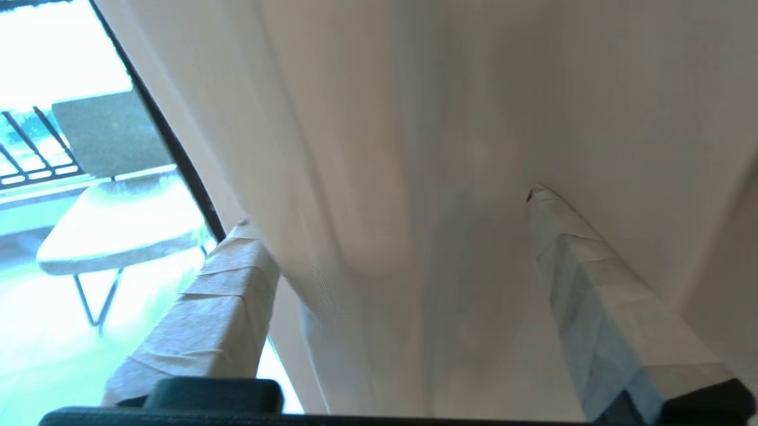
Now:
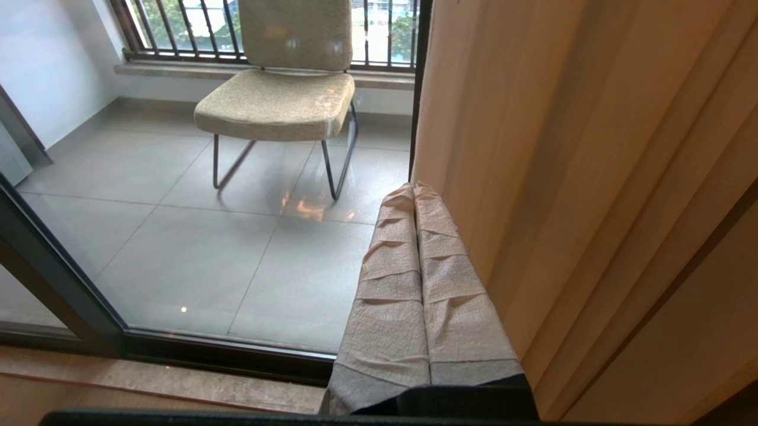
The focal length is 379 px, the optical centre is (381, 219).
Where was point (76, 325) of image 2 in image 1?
out of view
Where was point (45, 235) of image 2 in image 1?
out of view
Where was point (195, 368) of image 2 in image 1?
out of view
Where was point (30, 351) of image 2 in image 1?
out of view
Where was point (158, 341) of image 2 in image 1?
out of view
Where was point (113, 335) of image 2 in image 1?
out of view
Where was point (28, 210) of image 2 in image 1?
out of view
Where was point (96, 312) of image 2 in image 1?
out of view
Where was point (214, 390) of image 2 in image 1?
out of view
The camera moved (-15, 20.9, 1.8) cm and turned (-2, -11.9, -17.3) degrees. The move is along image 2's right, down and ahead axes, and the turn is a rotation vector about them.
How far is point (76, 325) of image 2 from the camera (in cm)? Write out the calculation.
Match in image 1: out of view, so can't triangulate
Estimated depth ≈ 108.3 cm
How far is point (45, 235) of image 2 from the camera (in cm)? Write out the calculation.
Match in image 1: out of view, so can't triangulate
Estimated depth ≈ 90.9 cm
